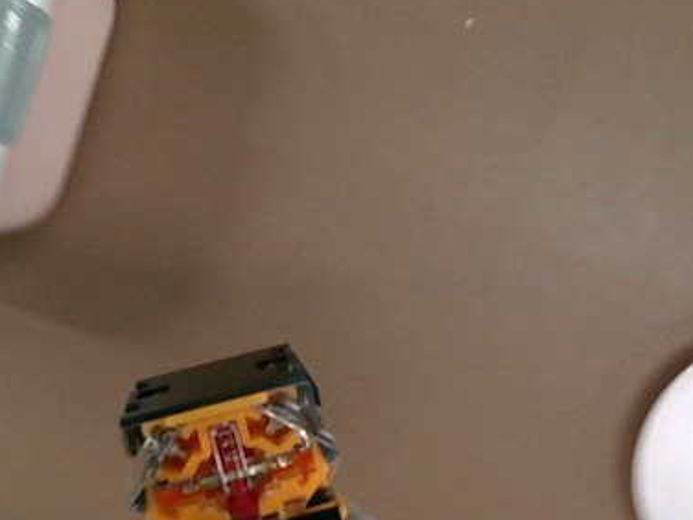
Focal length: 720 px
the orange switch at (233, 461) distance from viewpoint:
120 millimeters
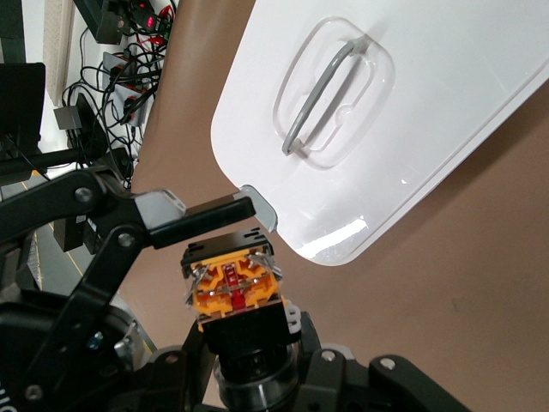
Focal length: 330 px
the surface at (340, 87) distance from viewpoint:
289 millimeters
